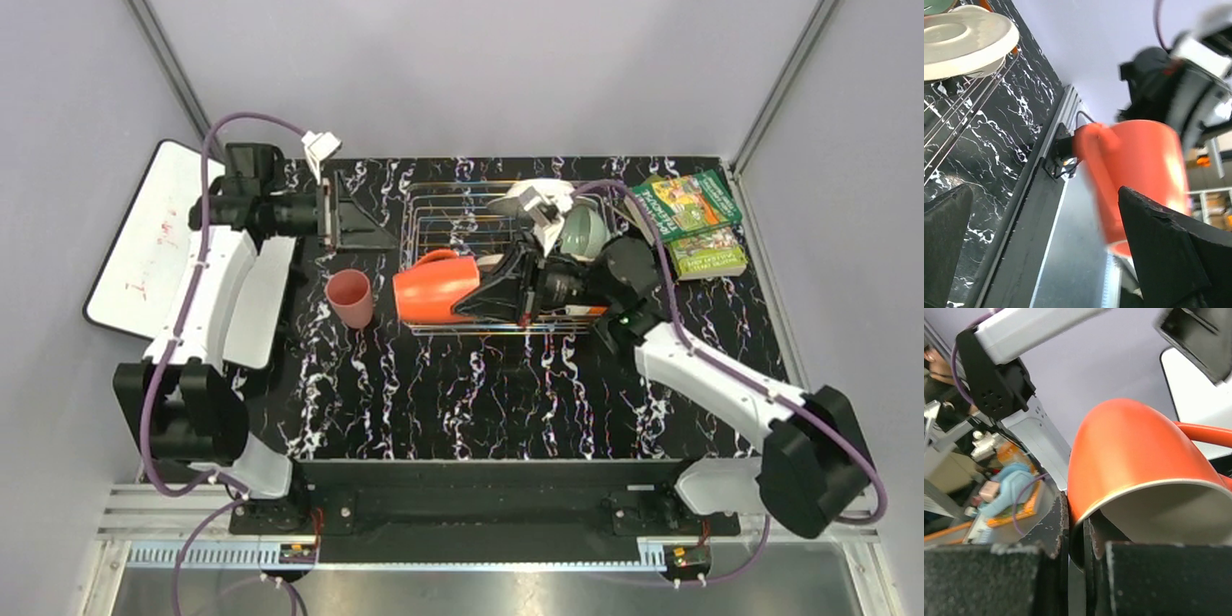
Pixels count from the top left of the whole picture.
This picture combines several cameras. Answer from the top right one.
1. Along the approach direction, how far is the pale plate located at (x=939, y=40) past the fingertips? Say it as you would aloud.
two hundred thirty-nine millimetres
2. Along the approach direction, how far is the mug located at (x=1138, y=173) past the fingertips? Say it as you would aloud.
thirty-three millimetres
3. Sideways, where's the mug located at (x=1138, y=173) compared to the fingertips? Say it as you would aloud.
right: seventy-one millimetres
4. Find the left/right offset of the pale plate located at (x=939, y=40) relative to the tips of the gripper. Say it as you would aloud.
left: one hundred forty-one millimetres
